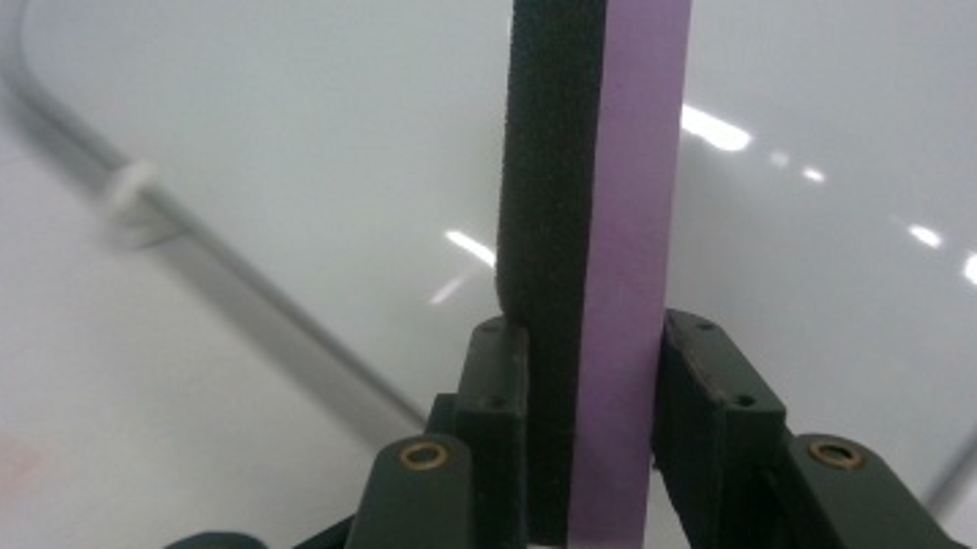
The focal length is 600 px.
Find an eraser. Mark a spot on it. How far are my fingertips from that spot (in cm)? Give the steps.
Where the fingertips would meet: pixel (586, 361), depth ≈ 11.2 cm
Eraser: pixel (593, 258), depth ≈ 9.1 cm
Forward = object depth - fingertip depth = 9.1 - 11.2 = -2.1 cm
Right of the fingertips ≈ -0.1 cm
Down from the fingertips ≈ -1.7 cm
Straight-line distance = √(forward² + right² + down²) = √((-2.1)² + (-0.1)² + (-1.7)²) = 2.7 cm
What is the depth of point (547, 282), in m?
0.09
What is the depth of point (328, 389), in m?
0.22
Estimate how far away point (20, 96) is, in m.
0.28
